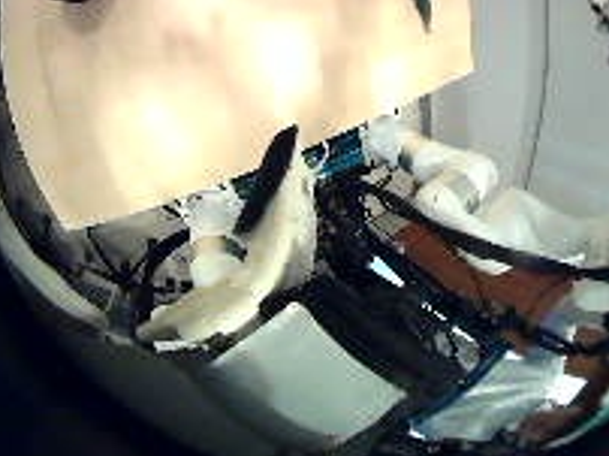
dist the point at (x=405, y=98) to the point at (x=414, y=28) (mm) = 178
dist the point at (x=471, y=7) to the point at (x=327, y=43) (mm) = 977
dist the point at (x=489, y=77) to the point at (x=474, y=37) (mm) = 230
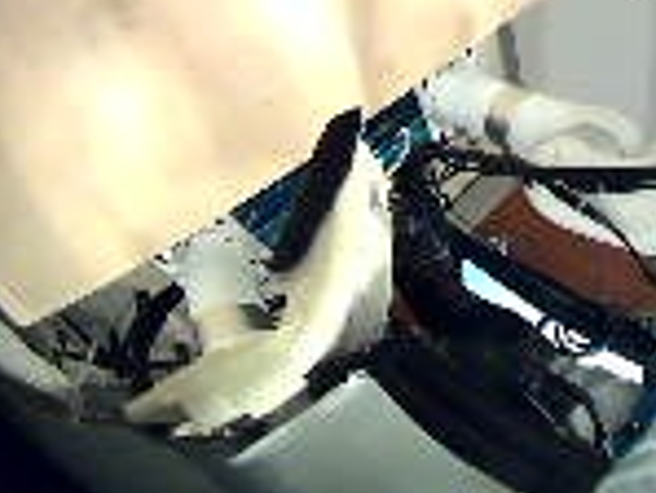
dist the point at (x=266, y=226) to the point at (x=275, y=112) (mm) = 201
dist the point at (x=411, y=55) to the point at (x=270, y=46) (mm) = 189
dist the point at (x=526, y=15) to the point at (x=222, y=103) (mm) = 1339
